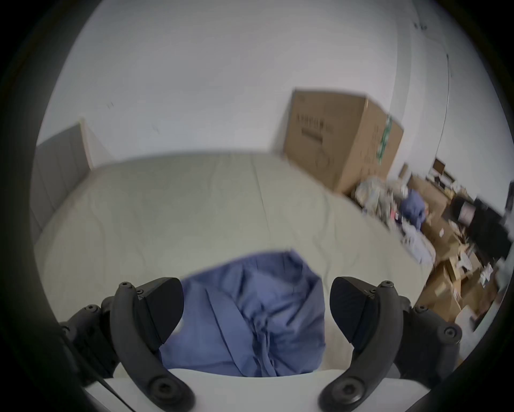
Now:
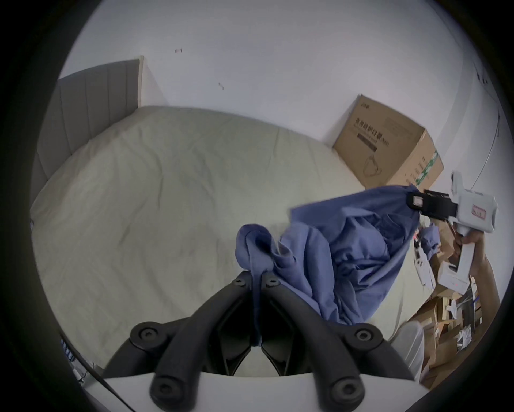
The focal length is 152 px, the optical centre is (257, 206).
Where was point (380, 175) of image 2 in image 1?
[333, 164]
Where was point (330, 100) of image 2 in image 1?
[264, 106]
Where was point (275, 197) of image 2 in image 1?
[206, 236]
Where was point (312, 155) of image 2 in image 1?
[255, 171]
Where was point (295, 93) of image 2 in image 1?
[227, 112]
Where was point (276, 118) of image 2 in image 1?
[216, 144]
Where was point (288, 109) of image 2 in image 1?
[225, 130]
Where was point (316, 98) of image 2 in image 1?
[249, 109]
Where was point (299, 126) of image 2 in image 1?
[242, 142]
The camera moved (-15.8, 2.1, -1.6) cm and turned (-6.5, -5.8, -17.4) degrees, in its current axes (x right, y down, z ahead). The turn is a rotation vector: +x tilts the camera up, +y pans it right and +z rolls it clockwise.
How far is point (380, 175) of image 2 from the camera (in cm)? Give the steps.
Match in image 1: (333, 164)
Lens distortion: too large to triangulate
Estimated depth ≈ 64.6 cm
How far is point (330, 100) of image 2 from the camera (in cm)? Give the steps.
Match in image 1: (264, 106)
Lens distortion: too large to triangulate
Estimated depth ≈ 81.6 cm
